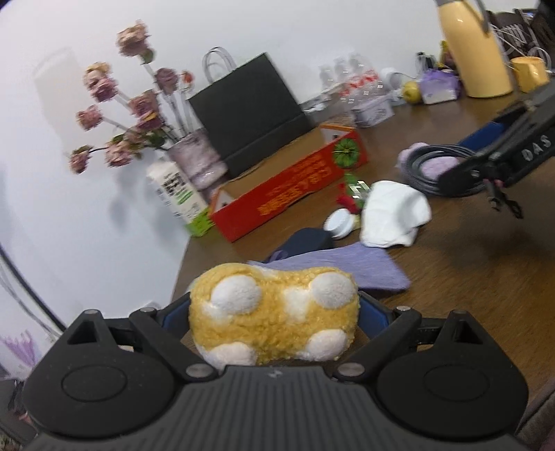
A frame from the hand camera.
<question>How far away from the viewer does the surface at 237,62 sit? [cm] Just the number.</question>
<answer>66.5</answer>
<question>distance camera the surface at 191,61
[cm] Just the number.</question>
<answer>64.0</answer>
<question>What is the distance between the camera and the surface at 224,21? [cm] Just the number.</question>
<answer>60.0</answer>
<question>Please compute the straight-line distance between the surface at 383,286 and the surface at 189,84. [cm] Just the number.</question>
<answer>54.9</answer>
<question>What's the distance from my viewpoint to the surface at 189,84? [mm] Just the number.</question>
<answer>488</answer>
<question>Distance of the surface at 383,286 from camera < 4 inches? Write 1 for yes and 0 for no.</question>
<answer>0</answer>
